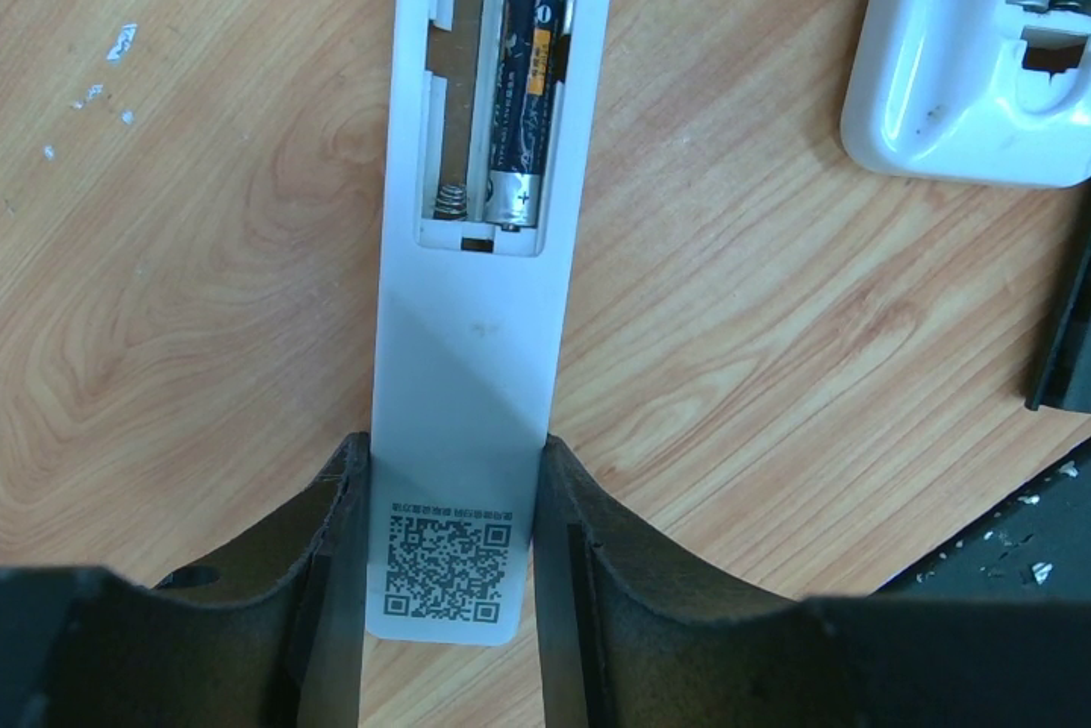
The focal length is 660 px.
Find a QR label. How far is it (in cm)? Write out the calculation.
Position in the image: (449, 554)
Endpoints: (389, 565), (504, 573)
Apparent size = sqrt((504 - 389)^2 + (573 - 565)^2) = 115 px
Real size ≈ 2.4 cm
Distance = focal length * real size / apparent size = 660 * 2.4 / 115 = 13.8 cm
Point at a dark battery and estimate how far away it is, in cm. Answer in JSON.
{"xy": [520, 152], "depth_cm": 11.3}
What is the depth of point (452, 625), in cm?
14.1
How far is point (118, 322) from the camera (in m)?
0.143
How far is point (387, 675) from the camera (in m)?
0.171
